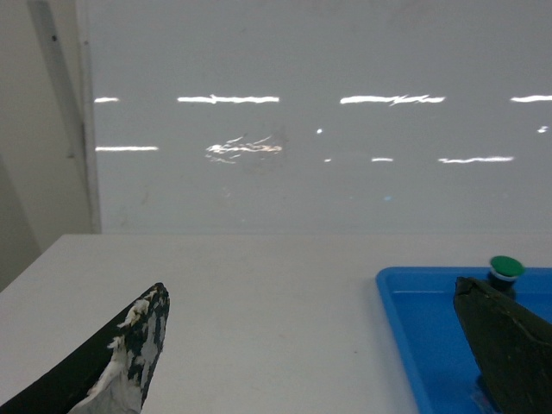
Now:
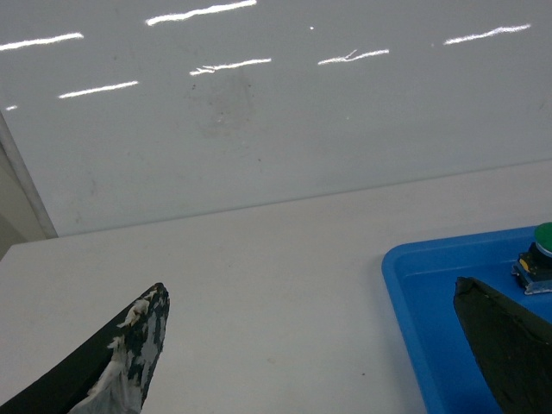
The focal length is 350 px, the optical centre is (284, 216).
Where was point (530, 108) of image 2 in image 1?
[495, 191]
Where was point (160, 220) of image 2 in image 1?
[192, 235]
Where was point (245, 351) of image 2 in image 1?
[261, 329]
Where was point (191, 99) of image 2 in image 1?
[241, 143]
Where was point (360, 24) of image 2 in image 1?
[375, 111]
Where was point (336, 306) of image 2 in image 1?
[337, 308]
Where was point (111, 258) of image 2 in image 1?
[150, 255]
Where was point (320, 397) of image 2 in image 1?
[321, 365]
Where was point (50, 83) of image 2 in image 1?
[139, 114]
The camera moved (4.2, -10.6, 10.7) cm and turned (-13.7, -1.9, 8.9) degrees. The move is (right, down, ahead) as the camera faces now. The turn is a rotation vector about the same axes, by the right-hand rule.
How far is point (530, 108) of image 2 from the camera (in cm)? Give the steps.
Match in image 1: (495, 191)
Lens distortion: small
With the camera's turn undone = (495, 191) rotated by (13.7, 1.9, -8.9) degrees = (511, 66)
Parallax in y = 66 - 108 = -42 px
Pixels from centre = 66 - 216 = -150 px
Depth = (focal length * move down - pixels from centre * move ahead) / parallax = (350 * (-10.6) - (-150) * 10.7) / (-42) = (-3710 - (-1605)) / (-42) = -2105 / (-42) = 50.1 cm
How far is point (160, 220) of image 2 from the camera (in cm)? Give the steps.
Match in image 1: (192, 235)
Lens distortion: small
With the camera's turn undone = (192, 235) rotated by (13.7, 1.9, -8.9) degrees = (201, 164)
Parallax in y = 164 - 220 = -56 px
Pixels from centre = 164 - 216 = -52 px
Depth = (focal length * move down - pixels from centre * move ahead) / parallax = (350 * (-10.6) - (-52) * 10.7) / (-56) = (-3710 - (-556.4)) / (-56) = -3153.6 / (-56) = 56.3 cm
